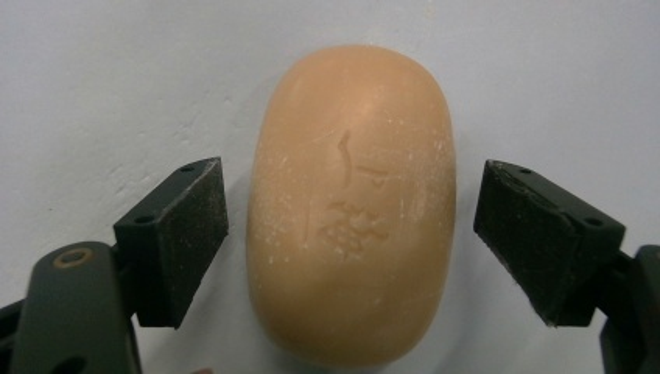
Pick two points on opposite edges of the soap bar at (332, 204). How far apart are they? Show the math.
Actual span ≈ 5.5 cm
Endpoints: (251, 195), (454, 218)
Apparent span = √((454 - 251)² + (218 - 195)²) = 204 px
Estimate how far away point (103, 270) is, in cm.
6.4
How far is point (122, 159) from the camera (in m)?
0.112
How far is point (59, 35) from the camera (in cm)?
11.6
